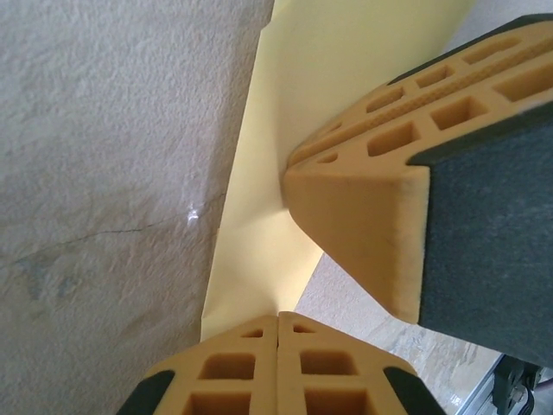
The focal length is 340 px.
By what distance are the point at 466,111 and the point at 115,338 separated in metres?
0.086

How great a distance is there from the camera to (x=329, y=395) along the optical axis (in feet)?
0.192

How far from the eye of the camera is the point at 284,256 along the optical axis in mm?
96

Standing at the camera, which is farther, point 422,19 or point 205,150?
point 422,19

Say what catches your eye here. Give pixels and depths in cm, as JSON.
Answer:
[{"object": "paper", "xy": [260, 243], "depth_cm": 8.9}]

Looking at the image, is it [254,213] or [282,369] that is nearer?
[282,369]

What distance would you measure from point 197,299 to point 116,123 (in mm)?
45

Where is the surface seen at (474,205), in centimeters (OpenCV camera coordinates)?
(3.1, 0.0, 5.2)

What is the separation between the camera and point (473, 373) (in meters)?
0.238

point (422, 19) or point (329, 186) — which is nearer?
point (329, 186)

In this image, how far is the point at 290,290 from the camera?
10.1 centimetres

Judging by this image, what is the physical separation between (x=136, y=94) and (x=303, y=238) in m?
0.058

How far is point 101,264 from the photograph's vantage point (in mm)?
68

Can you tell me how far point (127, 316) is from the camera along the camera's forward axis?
2.90 inches

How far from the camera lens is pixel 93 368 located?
0.072 metres

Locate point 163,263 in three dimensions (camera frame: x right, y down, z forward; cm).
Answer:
(-2.5, 1.3, 7.5)

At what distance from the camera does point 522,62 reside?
2.60 inches

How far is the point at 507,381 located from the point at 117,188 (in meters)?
0.337
